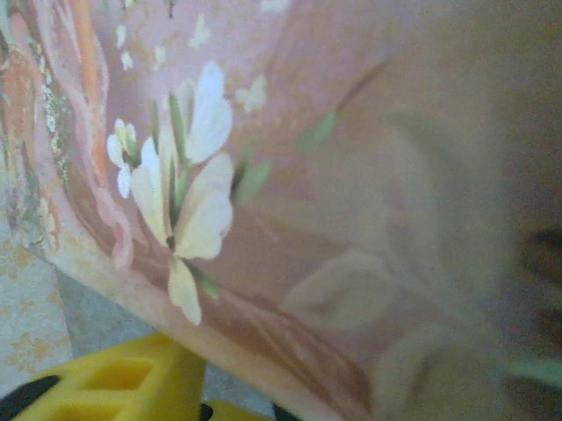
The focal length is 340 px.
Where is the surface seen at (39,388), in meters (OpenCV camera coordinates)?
(-0.043, 0.032, 0.060)

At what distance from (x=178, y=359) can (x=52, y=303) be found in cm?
58.8

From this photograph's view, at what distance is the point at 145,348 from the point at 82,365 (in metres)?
0.01

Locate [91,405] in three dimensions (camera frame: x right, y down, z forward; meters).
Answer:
(-0.033, 0.034, 0.058)

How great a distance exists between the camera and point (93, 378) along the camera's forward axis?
0.06 meters

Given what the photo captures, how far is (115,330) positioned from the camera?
0.32 metres

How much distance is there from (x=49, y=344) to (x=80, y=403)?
0.59m

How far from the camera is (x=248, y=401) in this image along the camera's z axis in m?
0.19

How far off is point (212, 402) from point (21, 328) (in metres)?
0.55

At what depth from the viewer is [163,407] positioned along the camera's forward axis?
2.35 inches

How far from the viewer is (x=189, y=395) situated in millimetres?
74

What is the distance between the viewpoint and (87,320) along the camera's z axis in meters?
0.39

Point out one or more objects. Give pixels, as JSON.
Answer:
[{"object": "flowered lid", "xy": [290, 175]}]

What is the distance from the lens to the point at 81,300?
0.39 m

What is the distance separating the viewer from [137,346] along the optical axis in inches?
2.94
